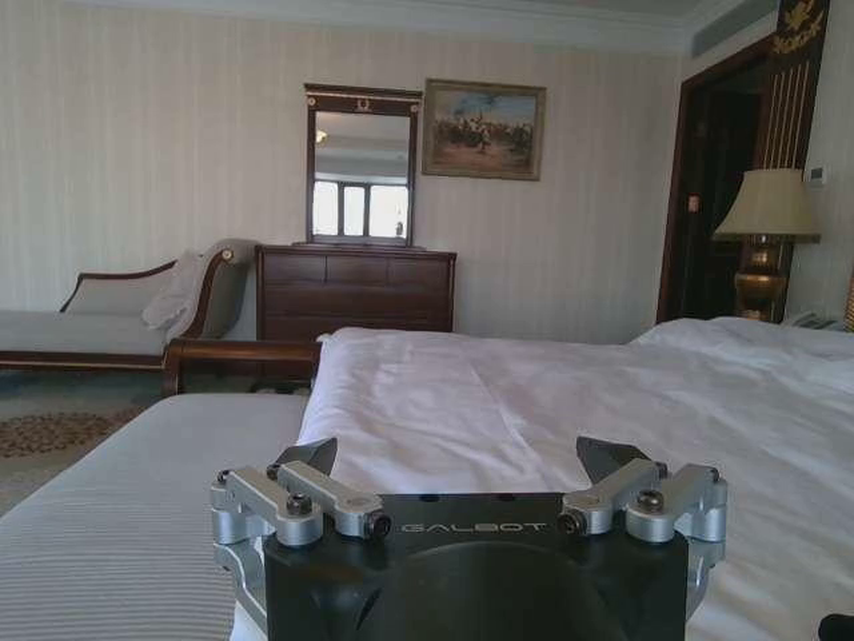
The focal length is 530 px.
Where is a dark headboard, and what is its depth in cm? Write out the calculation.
Position in the image: (318, 290)
Endpoints: (258, 292), (453, 292)
Span in pixels = 453 - 258 = 195 px
Physical span ≈ 112.2 cm
Distance = focal length · physical span / span in pixels = 530 · 112.2 / 195 = 305.0 cm
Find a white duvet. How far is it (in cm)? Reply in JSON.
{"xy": [431, 413], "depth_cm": 88.0}
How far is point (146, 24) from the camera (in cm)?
316.0
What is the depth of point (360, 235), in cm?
344.4
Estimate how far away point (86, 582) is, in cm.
67.5
